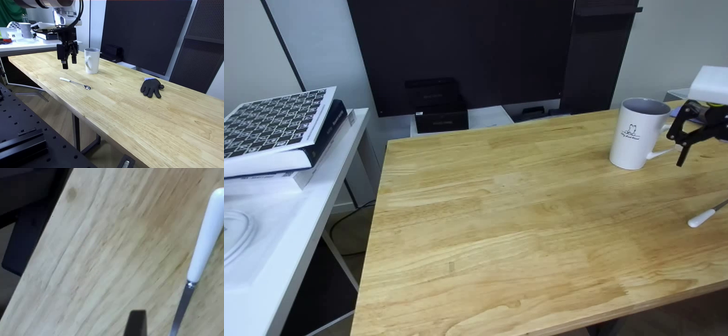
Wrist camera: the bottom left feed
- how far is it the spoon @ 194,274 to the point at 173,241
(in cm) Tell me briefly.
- The straight-line distance between the spoon @ 194,274 and the point at 173,241 is 2.5 centimeters.
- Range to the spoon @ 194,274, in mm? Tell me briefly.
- In this image, the depth of the spoon @ 194,274 is roughly 213 millimeters.
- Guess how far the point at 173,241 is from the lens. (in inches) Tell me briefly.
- The range from the camera to the point at 173,241 is 8.6 inches.
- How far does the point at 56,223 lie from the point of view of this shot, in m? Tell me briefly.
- The point at 56,223 appears at a camera distance of 0.233 meters.
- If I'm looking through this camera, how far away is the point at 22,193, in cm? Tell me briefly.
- From the viewpoint of this photo, the point at 22,193 is 75.7 centimeters away.
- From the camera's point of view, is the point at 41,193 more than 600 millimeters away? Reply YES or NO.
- YES.
